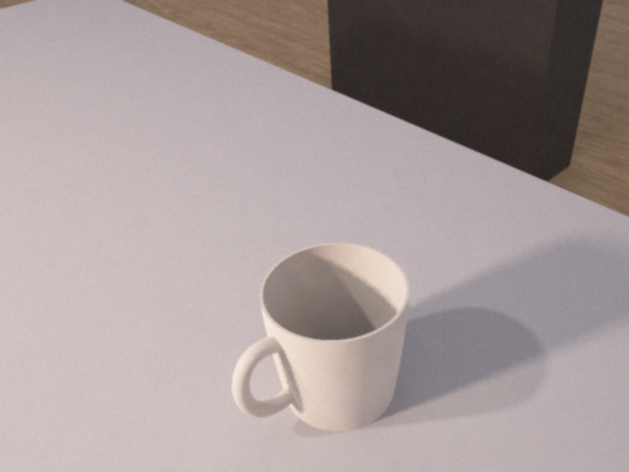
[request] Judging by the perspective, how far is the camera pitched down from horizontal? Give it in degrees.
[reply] 37
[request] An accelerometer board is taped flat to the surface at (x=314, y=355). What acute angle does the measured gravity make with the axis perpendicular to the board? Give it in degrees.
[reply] 87
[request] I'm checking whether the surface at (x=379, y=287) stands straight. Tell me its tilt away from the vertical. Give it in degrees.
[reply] 4
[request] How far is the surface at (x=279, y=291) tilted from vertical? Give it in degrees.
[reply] 3
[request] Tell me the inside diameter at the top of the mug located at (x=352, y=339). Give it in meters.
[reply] 0.085
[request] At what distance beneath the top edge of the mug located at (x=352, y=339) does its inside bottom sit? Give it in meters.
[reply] 0.083
